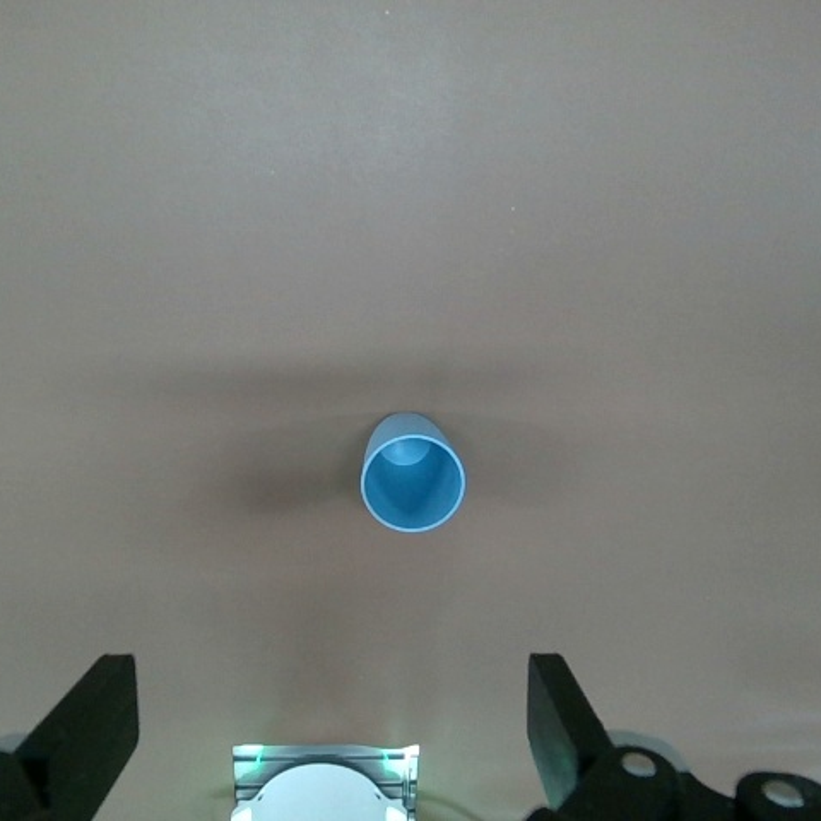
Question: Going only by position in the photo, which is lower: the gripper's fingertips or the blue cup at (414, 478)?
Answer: The gripper's fingertips.

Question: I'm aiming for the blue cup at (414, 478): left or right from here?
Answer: Right.

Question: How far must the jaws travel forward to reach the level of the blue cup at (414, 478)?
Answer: Approximately 41.6 centimeters.

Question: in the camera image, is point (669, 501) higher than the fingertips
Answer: Yes.

